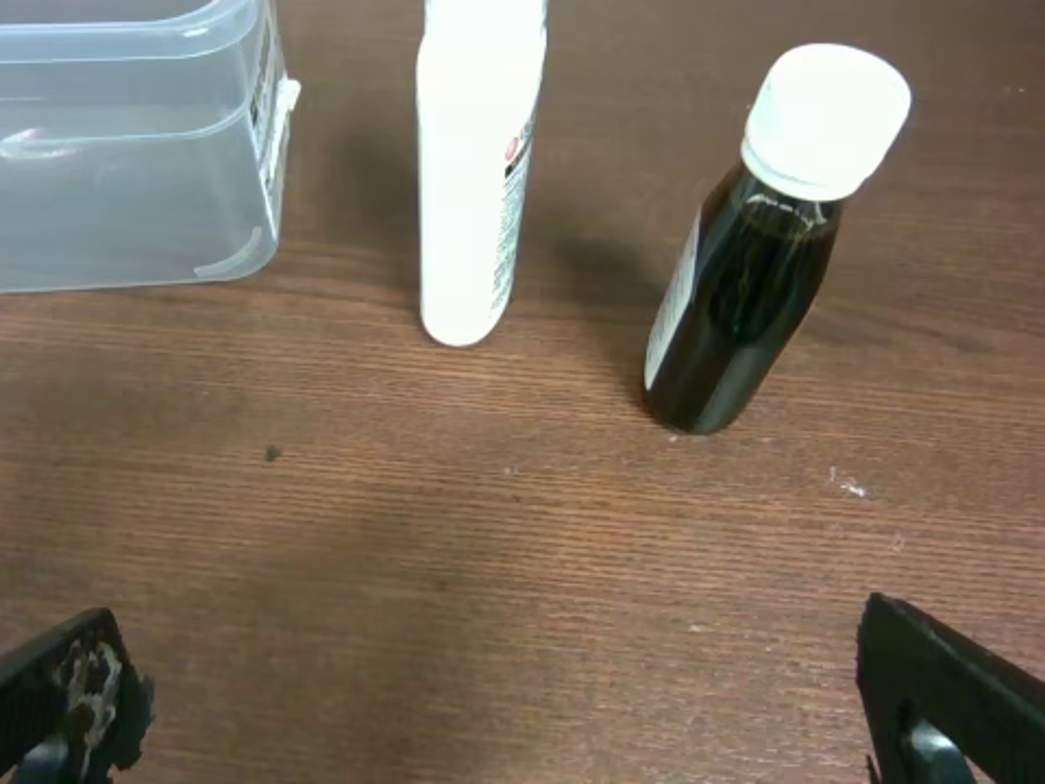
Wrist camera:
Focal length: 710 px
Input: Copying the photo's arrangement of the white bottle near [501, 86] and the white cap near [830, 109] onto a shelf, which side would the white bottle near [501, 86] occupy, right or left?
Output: left
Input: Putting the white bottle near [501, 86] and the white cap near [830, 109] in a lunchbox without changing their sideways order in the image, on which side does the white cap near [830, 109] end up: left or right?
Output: right
